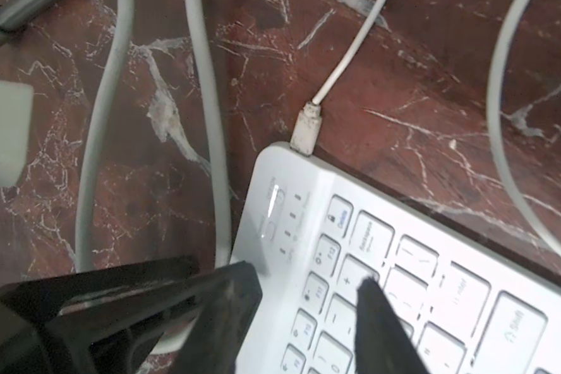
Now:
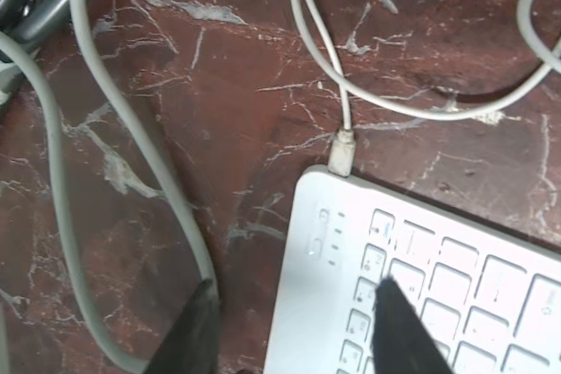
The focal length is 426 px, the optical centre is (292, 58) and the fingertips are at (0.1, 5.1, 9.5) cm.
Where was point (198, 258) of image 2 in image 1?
[219, 249]
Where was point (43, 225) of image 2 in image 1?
[62, 126]
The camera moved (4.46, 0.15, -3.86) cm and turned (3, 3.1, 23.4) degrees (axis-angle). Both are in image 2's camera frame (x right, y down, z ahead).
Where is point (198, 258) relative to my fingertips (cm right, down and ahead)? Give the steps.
Match in image 1: (219, 249)
Lens distortion: small
Without the rotation = (219, 249) rotated by (-3, -3.1, -23.4) degrees = (283, 296)
Disparity in x = 283 − 198 = 85 px
Pixels from centre = 283 − 292 = -9 px
Depth = (focal length × move right − pixels from centre × move ahead) / disparity = (426 × 4.46 − (-9) × (-3.86)) / 85 = (1899.96 − 34.74) / 85 = 1865.22 / 85 = 21.9 cm
Right of the camera ≈ -4.8 cm
Down from the camera ≈ 9.6 cm
Offset = (right, down, depth) − fingertips = (-4.8, 9.6, 21.9) − (0.1, 5.1, 9.5) = (-4.9, 4.5, 12.4) cm
Between the fingers? no
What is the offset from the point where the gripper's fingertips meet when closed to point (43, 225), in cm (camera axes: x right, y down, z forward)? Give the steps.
Match in image 1: (62, 126)
Lens distortion: small
Without the rotation = (62, 126) rotated by (-3, -3.1, -23.4) degrees = (81, 246)
Disparity in x = 81 − 43 = 38 px
Pixels from centre = 81 − 292 = -211 px
Depth = (focal length × move right − pixels from centre × move ahead) / disparity = (426 × 4.46 − (-211) × (-3.86)) / 38 = (1899.96 − 814.46) / 38 = 1085.5 / 38 = 28.6 cm
Right of the camera ≈ -16.7 cm
Down from the camera ≈ 10.5 cm
Offset = (right, down, depth) − fingertips = (-16.7, 10.5, 28.6) − (0.1, 5.1, 9.5) = (-16.8, 5.4, 19.1) cm
Between the fingers? no
